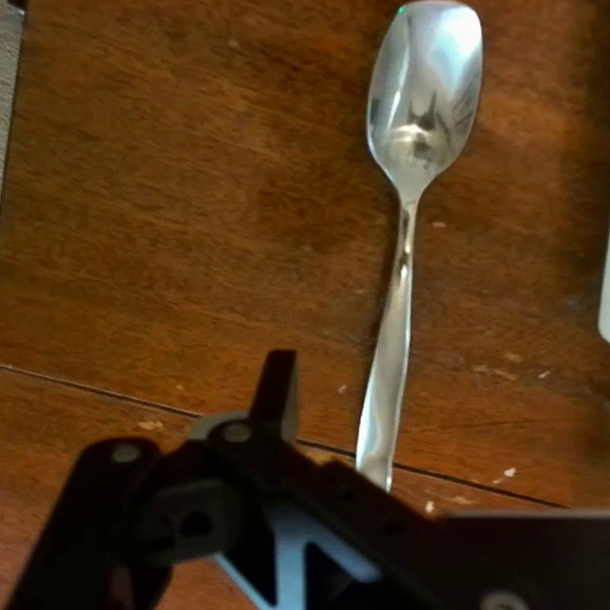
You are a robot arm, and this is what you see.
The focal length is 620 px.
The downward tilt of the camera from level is 71 degrees.
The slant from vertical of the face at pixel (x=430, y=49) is 77 degrees.
